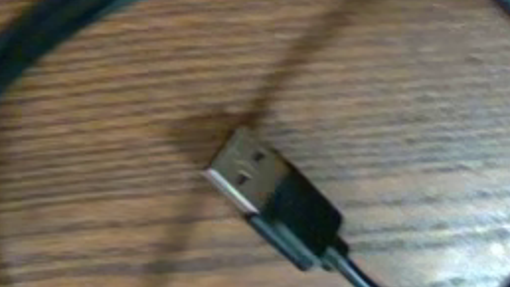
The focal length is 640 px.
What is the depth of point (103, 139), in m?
0.12
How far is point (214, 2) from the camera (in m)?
0.12
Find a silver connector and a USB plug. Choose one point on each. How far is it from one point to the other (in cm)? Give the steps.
Silver connector: at (246, 171), depth ≈ 13.0 cm
USB plug: at (289, 212), depth ≈ 12.7 cm
Gap in the image plane ≈ 1.2 cm
Depth gap = 13.0 - 12.7 = 0.3 cm
Distance = sqrt(gap in the image plane^2 + depth gap^2) = sqrt(1.2^2 + 0.3^2) = 1.2 cm
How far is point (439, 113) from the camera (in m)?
0.14
